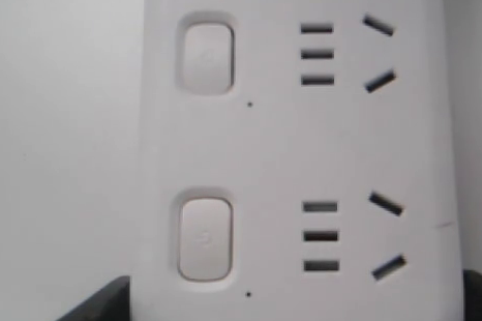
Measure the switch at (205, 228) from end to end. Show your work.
True size ~ 1.8 cm
Edges: (204, 281), (206, 198)
Apparent size = sqrt((206 - 204)**2 + (281 - 198)**2) = 83 px
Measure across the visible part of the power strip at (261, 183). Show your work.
True size ~ 6.9 cm
Edges: (143, 183), (453, 183)
Apparent size = 453 - 143 = 310 px
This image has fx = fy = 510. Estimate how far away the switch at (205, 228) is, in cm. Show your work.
Distance from the camera = focal length * true size / apparent size = 510 * 1.8 / 83 = 11.1 cm
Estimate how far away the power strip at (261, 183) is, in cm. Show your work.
Distance from the camera = focal length * true size / apparent size = 510 * 6.9 / 310 = 11.4 cm
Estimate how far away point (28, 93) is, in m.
0.15
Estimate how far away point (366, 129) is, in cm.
11.4
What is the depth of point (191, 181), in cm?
11.2
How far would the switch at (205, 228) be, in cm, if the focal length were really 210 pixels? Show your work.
Distance from the camera = focal length * true size / apparent size = 210 * 1.8 / 83 = 4.6 cm
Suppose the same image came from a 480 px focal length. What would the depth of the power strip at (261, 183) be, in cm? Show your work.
Distance from the camera = focal length * true size / apparent size = 480 * 6.9 / 310 = 10.7 cm
